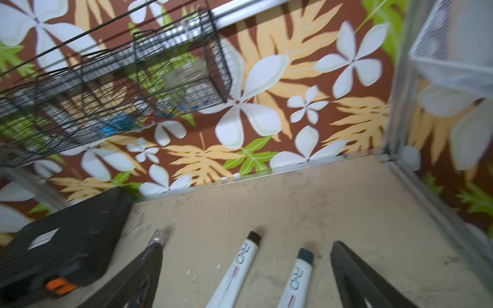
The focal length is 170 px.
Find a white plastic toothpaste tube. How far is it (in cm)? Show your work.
Pixel: (226, 287)
Edge pixels: (228, 269), (245, 278)
Apparent size = sqrt((245 - 228)^2 + (278 - 269)^2) = 19 px
Physical size: about 3.6 cm
Distance from the camera = focal length * physical size / apparent size = 170 * 3.6 / 19 = 32.2 cm
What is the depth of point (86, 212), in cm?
53.5
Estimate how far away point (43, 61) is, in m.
0.405
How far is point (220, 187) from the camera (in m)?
0.555
